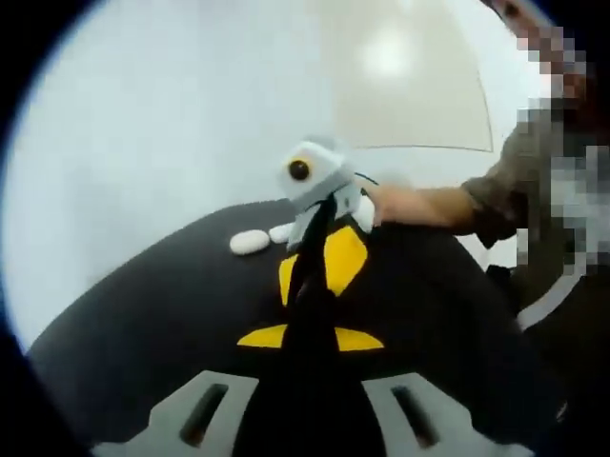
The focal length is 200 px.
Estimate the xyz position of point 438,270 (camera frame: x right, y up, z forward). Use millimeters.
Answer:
(139, -40, 185)

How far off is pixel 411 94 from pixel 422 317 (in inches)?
26.97

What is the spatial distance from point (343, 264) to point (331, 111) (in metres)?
0.633

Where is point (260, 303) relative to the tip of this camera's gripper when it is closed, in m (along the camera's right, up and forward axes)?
(-0.047, -0.017, 0.061)

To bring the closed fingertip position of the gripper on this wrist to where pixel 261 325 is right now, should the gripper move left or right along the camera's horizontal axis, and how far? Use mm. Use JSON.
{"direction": "left", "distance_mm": 40}

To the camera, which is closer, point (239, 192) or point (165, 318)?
point (165, 318)

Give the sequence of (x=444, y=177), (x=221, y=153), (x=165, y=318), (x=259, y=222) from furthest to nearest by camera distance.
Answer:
1. (x=221, y=153)
2. (x=444, y=177)
3. (x=259, y=222)
4. (x=165, y=318)

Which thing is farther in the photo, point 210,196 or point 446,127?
point 210,196

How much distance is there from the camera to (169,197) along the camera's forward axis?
0.522 m

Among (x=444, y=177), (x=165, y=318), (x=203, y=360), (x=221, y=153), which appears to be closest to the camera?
(x=203, y=360)

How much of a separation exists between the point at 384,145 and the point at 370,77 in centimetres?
25.0

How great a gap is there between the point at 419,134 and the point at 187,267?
73.2 cm

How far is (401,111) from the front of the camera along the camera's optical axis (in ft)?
1.728

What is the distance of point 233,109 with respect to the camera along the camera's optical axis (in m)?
0.634

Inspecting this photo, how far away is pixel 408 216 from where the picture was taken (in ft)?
0.971

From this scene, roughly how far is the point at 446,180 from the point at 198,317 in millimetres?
764

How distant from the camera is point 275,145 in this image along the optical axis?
67.1cm

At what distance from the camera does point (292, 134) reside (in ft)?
2.117

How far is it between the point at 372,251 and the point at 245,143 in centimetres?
65.9

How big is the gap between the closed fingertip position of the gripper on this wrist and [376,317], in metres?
0.062

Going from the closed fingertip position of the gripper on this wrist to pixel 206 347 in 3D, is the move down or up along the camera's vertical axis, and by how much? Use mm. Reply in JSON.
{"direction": "down", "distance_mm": 44}

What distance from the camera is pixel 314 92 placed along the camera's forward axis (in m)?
0.567

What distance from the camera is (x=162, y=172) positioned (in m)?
0.483

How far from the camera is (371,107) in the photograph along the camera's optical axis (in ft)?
1.798

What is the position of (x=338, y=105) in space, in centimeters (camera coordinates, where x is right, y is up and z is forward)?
(9.2, 43.3, 57.0)

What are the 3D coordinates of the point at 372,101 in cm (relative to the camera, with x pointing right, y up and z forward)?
(20.1, 44.0, 53.8)

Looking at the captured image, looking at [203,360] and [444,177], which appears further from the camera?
[444,177]
